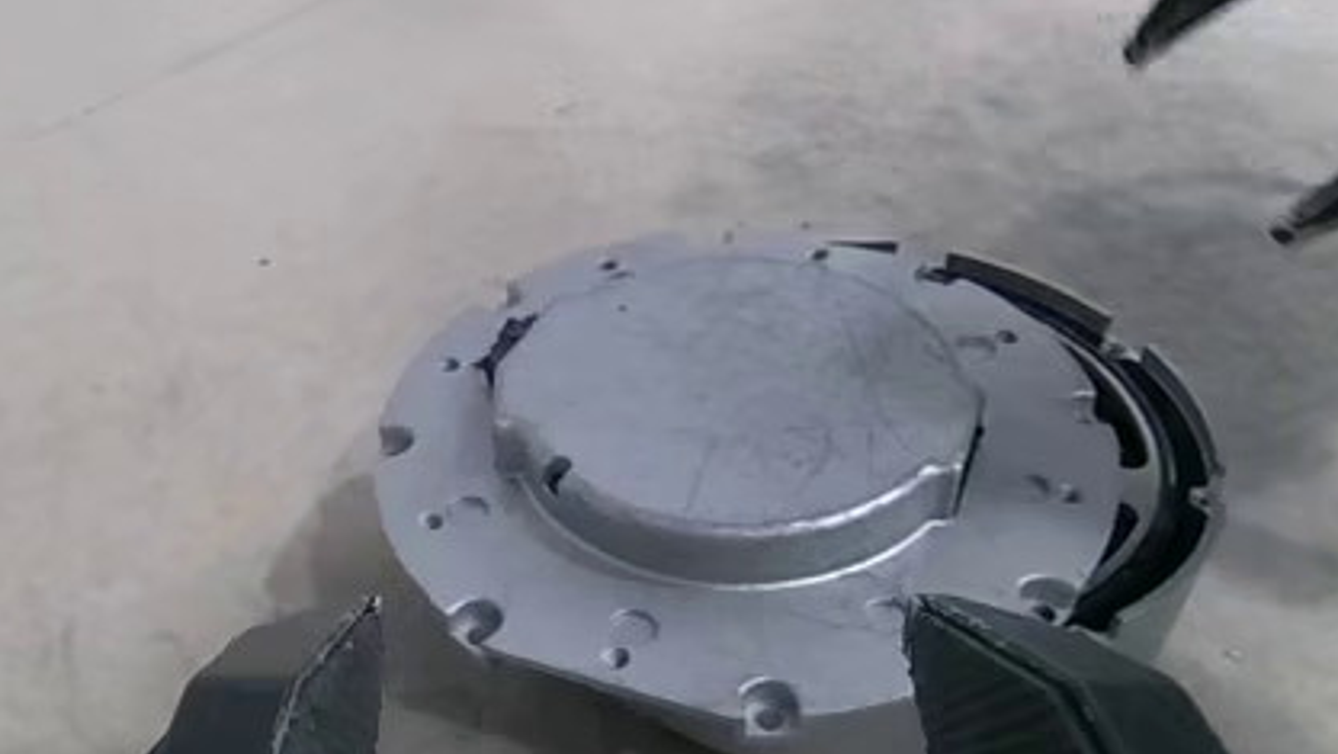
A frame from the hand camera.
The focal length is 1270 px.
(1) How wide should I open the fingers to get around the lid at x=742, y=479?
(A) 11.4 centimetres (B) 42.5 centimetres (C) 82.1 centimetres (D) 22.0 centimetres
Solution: (A)
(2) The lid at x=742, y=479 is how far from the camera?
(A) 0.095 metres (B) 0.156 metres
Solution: (B)
